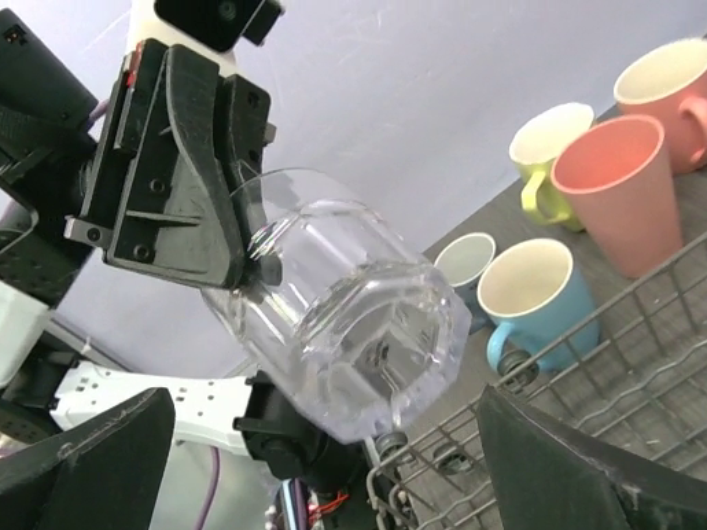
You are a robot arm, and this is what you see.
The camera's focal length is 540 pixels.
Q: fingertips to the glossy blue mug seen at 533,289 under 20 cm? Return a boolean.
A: False
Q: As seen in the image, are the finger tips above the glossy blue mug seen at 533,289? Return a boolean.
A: False
